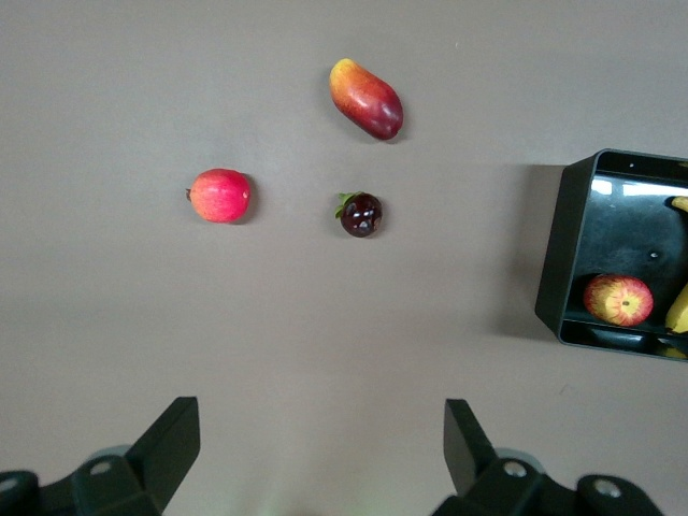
The straight-line distance between the apple at (618, 299) and the box at (559, 258) is 0.09 m.
The straight-line distance between point (187, 189) and point (632, 254) is 0.65 m.
The straight-line distance between point (215, 231) and point (579, 111) is 0.55 m.
The straight-line distance between point (24, 34) and point (67, 329) is 0.44 m.
